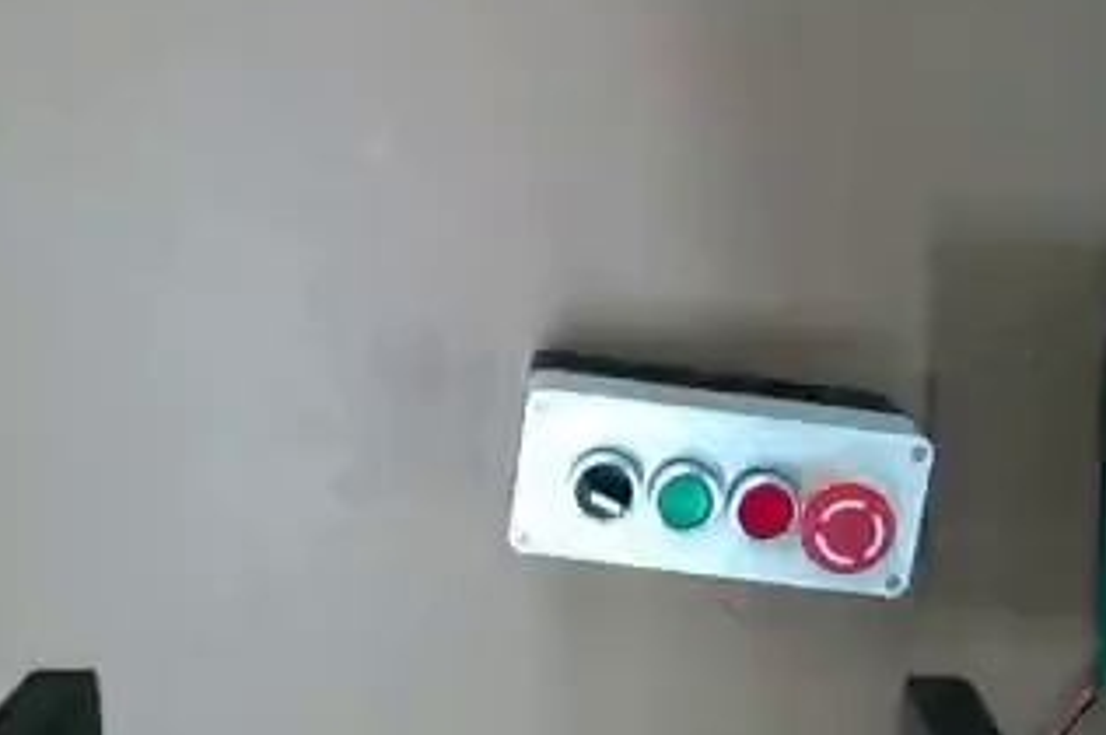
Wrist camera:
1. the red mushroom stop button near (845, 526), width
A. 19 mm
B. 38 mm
B. 38 mm
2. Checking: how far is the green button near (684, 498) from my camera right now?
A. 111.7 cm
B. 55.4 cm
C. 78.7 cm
B. 55.4 cm
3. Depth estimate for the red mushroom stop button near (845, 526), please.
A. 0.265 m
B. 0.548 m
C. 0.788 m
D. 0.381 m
B. 0.548 m
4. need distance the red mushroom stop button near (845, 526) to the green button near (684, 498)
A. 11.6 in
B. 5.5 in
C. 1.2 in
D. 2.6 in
D. 2.6 in
